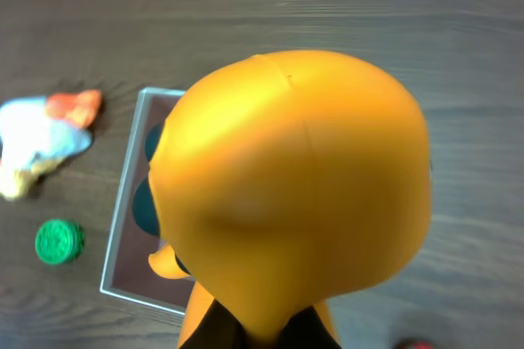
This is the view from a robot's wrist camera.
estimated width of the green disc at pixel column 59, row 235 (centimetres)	5.2
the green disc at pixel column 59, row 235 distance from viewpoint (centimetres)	37.4
